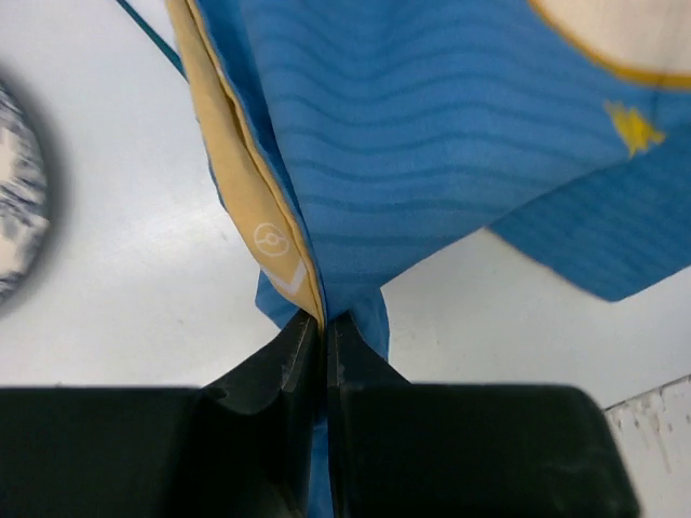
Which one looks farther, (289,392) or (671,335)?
(671,335)

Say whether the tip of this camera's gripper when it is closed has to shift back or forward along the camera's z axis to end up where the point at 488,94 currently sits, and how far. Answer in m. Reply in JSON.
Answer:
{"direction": "forward", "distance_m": 0.080}

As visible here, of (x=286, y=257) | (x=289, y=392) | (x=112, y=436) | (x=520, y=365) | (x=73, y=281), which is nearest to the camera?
(x=112, y=436)

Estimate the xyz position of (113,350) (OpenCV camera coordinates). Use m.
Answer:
(-0.159, 0.059, 0.293)

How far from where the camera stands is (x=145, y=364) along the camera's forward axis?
0.30m

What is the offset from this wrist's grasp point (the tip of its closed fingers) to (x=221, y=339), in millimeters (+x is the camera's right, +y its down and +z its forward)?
(-78, 35, 148)

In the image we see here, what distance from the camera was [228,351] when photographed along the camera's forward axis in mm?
299

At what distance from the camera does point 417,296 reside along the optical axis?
0.30 m

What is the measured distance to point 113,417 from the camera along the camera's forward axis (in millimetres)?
33

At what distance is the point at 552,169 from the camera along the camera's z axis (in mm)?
243

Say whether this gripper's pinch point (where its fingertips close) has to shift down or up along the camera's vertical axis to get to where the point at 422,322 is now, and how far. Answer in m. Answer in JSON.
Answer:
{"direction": "down", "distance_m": 0.024}

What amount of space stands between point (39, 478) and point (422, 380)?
30.1 centimetres

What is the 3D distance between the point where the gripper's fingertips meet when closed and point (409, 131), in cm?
12.3

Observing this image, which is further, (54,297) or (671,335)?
(671,335)

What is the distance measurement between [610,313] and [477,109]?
196 millimetres

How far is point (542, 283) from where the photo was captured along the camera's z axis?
307 millimetres

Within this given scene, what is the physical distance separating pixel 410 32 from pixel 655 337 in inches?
11.27

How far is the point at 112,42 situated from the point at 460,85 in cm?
21.6

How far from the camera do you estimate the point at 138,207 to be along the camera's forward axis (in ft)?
0.92

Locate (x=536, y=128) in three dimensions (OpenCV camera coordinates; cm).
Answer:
(10.9, -7.7, 23.5)

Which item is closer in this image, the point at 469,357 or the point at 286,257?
the point at 286,257

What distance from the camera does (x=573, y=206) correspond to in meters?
0.28

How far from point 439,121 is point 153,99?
182mm

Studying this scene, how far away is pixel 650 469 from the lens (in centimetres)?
33.4

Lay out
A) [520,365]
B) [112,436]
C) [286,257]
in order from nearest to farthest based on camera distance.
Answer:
1. [112,436]
2. [286,257]
3. [520,365]

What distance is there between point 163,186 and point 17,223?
0.10 m

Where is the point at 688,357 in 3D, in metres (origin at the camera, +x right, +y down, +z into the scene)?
(0.269, 0.071, 0.323)
